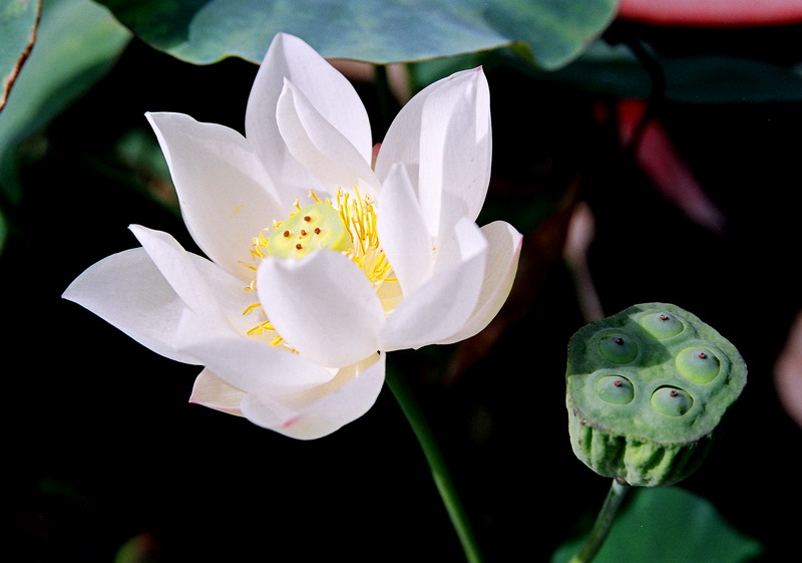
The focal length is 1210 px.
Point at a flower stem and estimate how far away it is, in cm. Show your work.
Pixel: (434, 465)
Endpoints: (392, 368), (478, 561)
Size in the image = √((478 − 392)² + (561 − 368)²) = 211 px
Actual size ≈ 9.4 cm
Depth = focal length × actual size ÷ size in the image = 1210 × 9.4 ÷ 211 = 53.9 cm
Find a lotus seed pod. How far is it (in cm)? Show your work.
Pixel: (648, 391)
Endpoints: (597, 472), (696, 317)
Size in the image = √((696 − 597)² + (472 − 317)²) = 184 px
Actual size ≈ 7.1 cm
Depth = focal length × actual size ÷ size in the image = 1210 × 7.1 ÷ 184 = 46.7 cm
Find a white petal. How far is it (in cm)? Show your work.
Pixel: (320, 97)
Endpoints: (288, 208), (302, 41)
Size in the image = √((302 − 288)² + (208 − 41)²) = 168 px
Actual size ≈ 7.4 cm
Depth = focal length × actual size ÷ size in the image = 1210 × 7.4 ÷ 168 = 53.3 cm
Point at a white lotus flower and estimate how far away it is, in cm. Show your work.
Pixel: (313, 243)
Endpoints: (136, 339), (489, 143)
Size in the image = √((489 − 136)² + (339 − 143)²) = 404 px
Actual size ≈ 17.0 cm
Depth = focal length × actual size ÷ size in the image = 1210 × 17.0 ÷ 404 = 50.9 cm
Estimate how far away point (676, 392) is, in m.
0.463
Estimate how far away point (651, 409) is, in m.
0.464
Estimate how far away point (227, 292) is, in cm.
55.2
